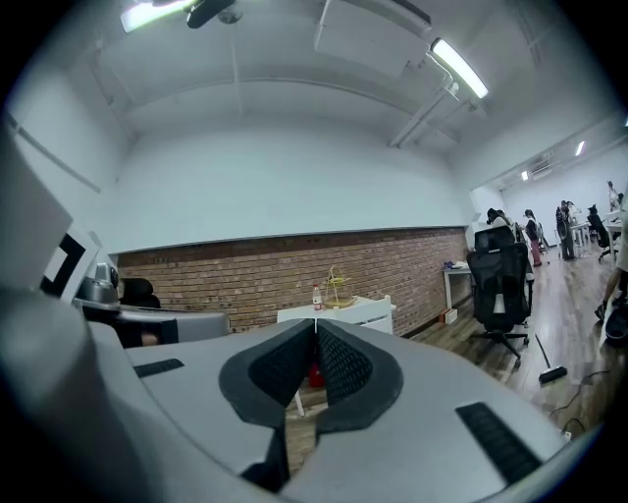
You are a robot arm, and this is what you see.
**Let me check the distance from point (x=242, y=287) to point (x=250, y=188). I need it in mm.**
938

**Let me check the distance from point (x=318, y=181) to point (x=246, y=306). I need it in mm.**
1413

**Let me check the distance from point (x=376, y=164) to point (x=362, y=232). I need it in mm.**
950

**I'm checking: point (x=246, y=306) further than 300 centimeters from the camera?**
No.

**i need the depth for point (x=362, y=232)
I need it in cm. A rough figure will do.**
164

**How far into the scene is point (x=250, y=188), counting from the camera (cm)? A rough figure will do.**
130

